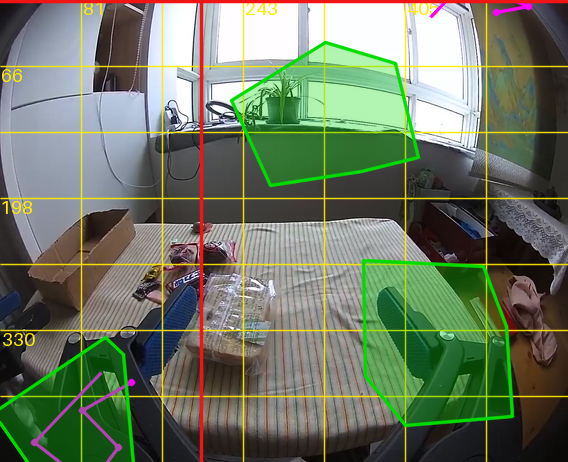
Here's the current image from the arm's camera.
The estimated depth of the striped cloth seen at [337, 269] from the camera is 34.7 centimetres.
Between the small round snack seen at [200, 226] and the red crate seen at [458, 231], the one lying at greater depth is the red crate.
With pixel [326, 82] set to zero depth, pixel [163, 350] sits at -124.5 centimetres.
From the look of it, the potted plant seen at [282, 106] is 72.6 centimetres from the camera.
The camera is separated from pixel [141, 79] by 59.6 centimetres.
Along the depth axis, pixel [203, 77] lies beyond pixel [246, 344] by 102.3 centimetres.
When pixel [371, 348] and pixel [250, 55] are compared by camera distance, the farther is pixel [250, 55].
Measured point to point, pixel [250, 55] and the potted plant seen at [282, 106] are 91.6 centimetres apart.
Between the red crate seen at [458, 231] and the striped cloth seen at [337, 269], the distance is 58.4 centimetres.
